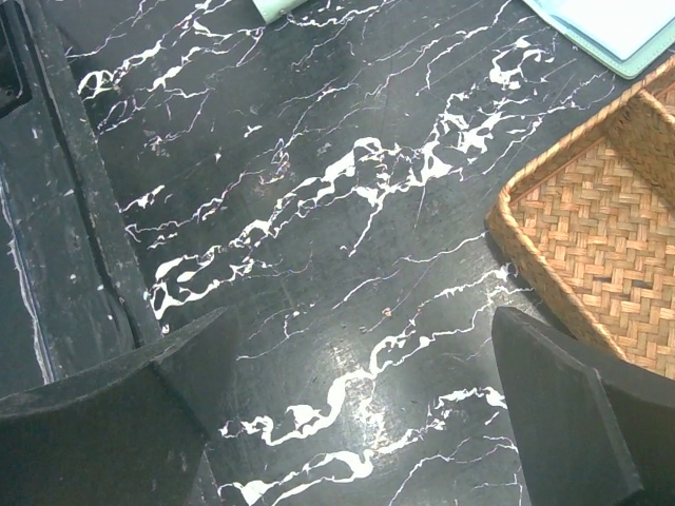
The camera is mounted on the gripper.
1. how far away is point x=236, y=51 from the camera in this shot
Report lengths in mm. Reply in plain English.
395 millimeters.
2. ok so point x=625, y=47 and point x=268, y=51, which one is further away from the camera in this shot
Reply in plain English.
Point x=268, y=51.
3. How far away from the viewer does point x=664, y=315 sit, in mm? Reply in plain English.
Depth: 263 millimeters.
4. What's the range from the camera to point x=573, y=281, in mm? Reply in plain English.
Roughly 281 millimeters from the viewpoint.
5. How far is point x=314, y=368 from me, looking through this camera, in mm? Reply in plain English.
Its depth is about 319 millimeters.
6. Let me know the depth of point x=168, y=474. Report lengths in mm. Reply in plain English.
It's 98 millimeters away.
